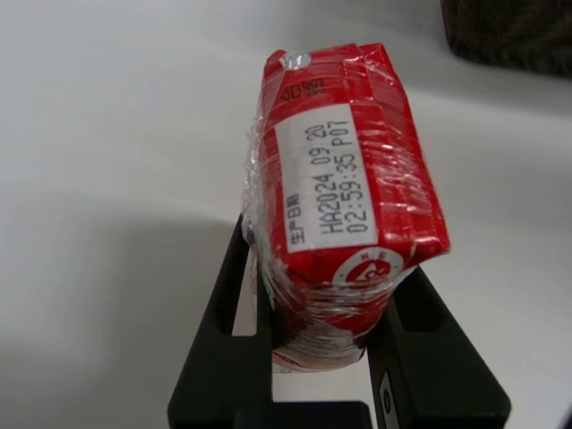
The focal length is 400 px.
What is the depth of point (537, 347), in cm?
15.3
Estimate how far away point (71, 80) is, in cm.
21.8
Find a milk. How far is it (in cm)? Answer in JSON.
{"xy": [343, 185], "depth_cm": 7.9}
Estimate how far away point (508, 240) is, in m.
0.176
